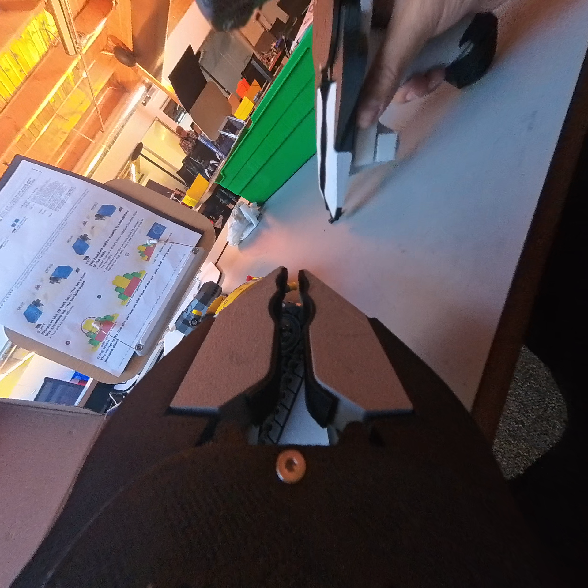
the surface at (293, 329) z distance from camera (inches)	7.6
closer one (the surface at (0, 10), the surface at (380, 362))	surface at (380, 362)
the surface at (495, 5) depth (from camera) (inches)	6.2
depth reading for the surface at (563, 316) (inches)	4.1
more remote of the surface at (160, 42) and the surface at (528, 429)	surface at (160, 42)
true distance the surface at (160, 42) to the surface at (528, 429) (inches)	292.2
